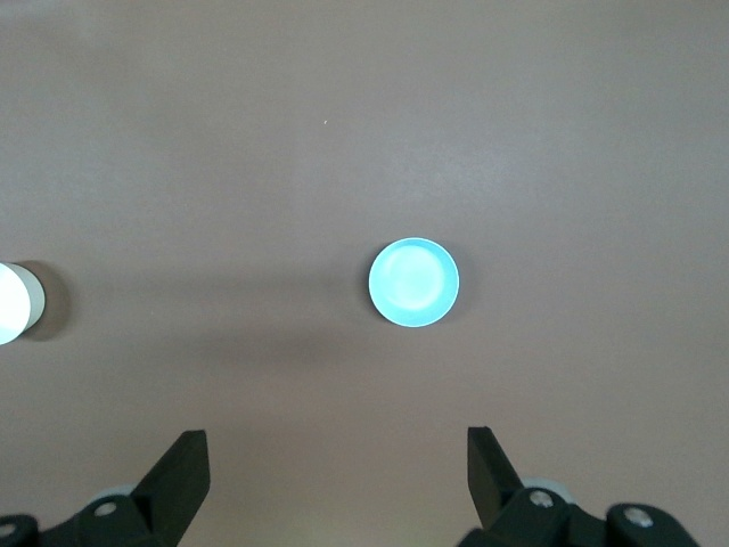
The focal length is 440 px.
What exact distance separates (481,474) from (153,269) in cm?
61.8

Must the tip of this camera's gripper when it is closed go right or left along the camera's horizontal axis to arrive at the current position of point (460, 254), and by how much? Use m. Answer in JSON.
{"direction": "right", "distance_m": 0.143}

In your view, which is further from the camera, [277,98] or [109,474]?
[109,474]

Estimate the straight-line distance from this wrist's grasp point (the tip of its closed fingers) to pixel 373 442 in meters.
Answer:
0.54

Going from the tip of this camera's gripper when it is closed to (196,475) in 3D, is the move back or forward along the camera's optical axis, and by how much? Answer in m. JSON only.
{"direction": "back", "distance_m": 0.024}

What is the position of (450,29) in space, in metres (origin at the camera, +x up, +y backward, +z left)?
(0.329, -0.585, -0.111)

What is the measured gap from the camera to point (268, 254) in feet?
2.07

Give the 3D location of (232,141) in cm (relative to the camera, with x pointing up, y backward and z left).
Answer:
(18.6, -61.1, 18.7)

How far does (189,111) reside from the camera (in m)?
0.61

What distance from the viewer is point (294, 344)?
648 mm

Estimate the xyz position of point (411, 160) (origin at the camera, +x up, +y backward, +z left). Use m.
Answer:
(0.159, -0.608, -0.061)

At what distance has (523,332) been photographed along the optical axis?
63.6cm

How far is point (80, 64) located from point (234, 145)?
23.8 cm

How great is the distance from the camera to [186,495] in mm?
131

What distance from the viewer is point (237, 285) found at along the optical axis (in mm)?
638

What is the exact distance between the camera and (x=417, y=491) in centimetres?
67.3

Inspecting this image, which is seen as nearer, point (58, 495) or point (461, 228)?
point (461, 228)

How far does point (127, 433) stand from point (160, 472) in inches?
26.05

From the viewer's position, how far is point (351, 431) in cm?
66.3

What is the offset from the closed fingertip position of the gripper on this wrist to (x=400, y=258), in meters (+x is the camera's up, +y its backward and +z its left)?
(0.084, -0.454, -0.057)

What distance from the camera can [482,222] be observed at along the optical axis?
61.7cm

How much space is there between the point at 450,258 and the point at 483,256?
0.192 ft

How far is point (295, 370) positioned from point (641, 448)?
1.741 ft

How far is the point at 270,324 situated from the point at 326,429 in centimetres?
18.0

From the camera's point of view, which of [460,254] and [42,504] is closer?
[460,254]
